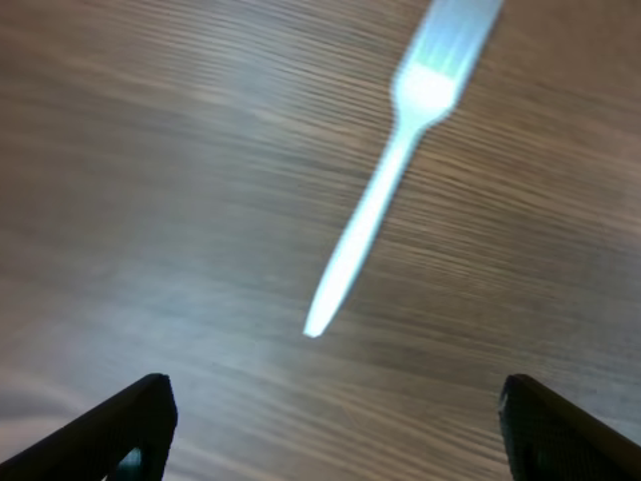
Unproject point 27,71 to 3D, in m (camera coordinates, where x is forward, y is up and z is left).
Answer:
(0.217, 0.082, 0.143)

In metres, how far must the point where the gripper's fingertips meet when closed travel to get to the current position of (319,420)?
0.165

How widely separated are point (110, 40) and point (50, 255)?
118 mm

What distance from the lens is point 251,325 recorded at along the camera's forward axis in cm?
23.5

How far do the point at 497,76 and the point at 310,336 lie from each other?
156mm

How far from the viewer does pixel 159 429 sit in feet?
0.296

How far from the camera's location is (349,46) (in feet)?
0.636

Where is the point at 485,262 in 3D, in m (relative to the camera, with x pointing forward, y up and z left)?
(0.210, -0.011, -0.081)

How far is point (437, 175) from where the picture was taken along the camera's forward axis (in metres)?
0.202

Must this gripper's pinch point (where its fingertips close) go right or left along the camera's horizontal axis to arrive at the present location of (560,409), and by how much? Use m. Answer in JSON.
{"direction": "right", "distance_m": 0.037}

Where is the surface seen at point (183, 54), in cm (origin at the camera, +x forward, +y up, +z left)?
(20.4, 8.7, 6.3)

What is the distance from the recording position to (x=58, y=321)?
25.1 cm

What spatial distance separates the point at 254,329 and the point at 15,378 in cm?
15.3

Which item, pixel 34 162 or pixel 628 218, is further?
pixel 34 162

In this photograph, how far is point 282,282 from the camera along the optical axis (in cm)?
22.7

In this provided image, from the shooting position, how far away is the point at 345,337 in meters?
0.230

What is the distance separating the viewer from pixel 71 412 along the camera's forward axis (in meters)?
0.267

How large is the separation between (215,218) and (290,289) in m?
0.052

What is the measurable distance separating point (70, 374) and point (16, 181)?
0.114 m

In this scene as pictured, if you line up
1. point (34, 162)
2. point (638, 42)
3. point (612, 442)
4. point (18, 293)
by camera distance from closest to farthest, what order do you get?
point (612, 442) < point (638, 42) < point (34, 162) < point (18, 293)

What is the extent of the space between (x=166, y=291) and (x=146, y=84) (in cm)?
10.5

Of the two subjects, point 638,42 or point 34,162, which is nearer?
point 638,42

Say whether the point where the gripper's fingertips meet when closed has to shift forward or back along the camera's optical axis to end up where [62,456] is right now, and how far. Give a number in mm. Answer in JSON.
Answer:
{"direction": "back", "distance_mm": 33}

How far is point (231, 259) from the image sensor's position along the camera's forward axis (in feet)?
0.745

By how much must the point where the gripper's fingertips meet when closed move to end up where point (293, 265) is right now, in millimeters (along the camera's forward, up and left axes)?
(128, 21, 18)

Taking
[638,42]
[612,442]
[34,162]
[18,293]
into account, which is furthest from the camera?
[18,293]

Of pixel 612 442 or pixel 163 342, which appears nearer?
pixel 612 442
